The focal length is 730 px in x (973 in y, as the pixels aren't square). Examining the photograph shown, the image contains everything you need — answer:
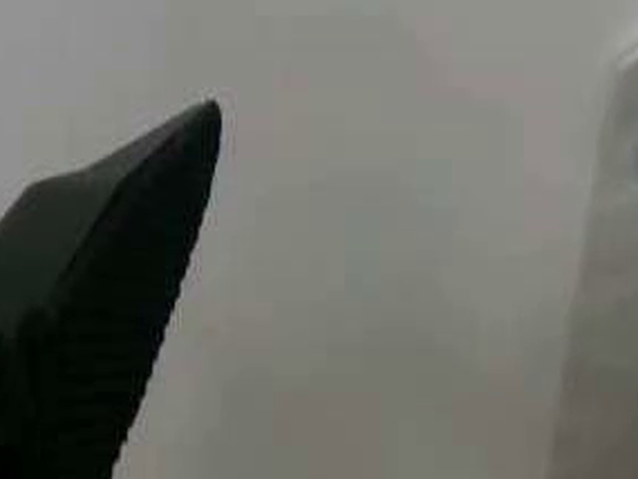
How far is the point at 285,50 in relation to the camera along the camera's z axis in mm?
393

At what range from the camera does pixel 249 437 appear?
445 millimetres

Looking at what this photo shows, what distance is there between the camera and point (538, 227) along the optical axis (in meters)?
0.420

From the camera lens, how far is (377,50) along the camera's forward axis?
1.294ft

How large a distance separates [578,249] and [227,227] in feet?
0.672

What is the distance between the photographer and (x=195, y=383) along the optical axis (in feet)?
1.431

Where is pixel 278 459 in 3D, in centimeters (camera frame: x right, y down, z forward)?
(-2.1, 9.5, 44.9)

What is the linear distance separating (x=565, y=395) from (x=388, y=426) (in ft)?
0.362

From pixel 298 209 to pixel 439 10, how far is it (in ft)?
0.373

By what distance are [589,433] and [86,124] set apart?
32.3cm

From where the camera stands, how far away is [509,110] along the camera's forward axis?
0.404 metres

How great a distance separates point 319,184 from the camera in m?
0.411

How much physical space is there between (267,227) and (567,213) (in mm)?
175

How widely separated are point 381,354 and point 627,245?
0.155 m

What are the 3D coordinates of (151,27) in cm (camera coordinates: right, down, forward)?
(-8.5, -8.2, 38.9)

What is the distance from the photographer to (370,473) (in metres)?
0.454

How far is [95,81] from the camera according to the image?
0.395m

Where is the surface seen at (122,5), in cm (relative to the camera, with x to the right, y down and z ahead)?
(-9.9, -9.0, 38.6)
